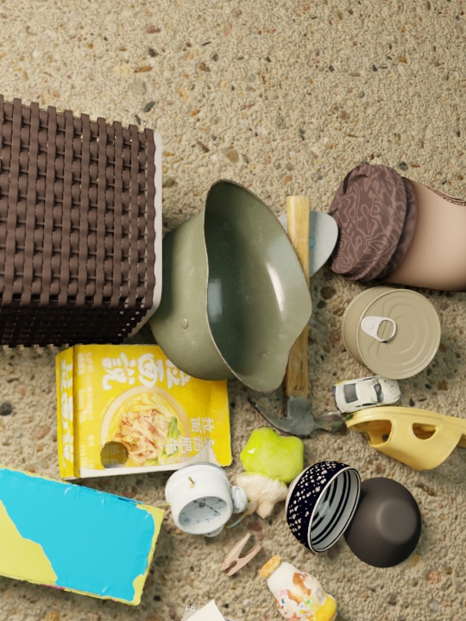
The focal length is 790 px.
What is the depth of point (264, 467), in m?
1.039
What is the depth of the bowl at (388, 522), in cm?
109.6
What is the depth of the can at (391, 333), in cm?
113.9
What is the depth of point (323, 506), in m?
1.017
